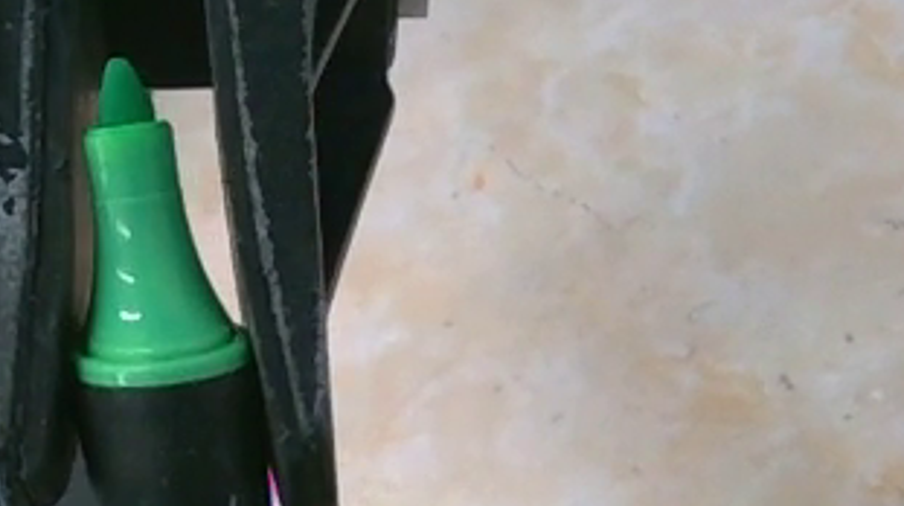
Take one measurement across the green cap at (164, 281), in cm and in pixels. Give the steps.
True size ≈ 2.4 cm
Edges: (164, 123), (164, 385)
Apparent size = 385 − 123 = 262 px
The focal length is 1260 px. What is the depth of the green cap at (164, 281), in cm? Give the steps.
Depth = focal length × true size / apparent size = 1260 × 2.4 / 262 = 11.5 cm
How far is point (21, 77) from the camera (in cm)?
10.9
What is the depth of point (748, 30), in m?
0.37
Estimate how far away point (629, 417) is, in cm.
33.3
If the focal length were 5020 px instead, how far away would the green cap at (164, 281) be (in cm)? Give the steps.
Depth = focal length × true size / apparent size = 5020 × 2.4 / 262 = 46.0 cm
